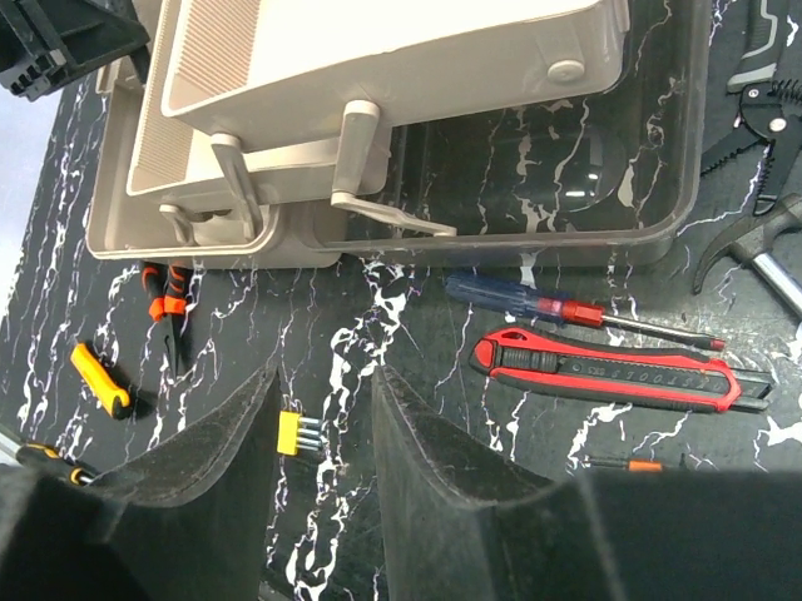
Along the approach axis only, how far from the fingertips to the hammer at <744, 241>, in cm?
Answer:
12.5 cm
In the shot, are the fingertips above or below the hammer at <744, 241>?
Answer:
below
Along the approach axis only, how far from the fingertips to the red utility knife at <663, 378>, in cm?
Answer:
7.7 cm
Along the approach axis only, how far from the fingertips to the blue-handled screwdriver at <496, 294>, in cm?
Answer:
15.3 cm
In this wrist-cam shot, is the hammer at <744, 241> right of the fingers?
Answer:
yep
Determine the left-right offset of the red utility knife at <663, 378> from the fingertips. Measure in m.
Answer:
0.195 m right
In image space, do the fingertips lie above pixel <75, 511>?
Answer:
yep
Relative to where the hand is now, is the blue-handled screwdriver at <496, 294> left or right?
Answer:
right
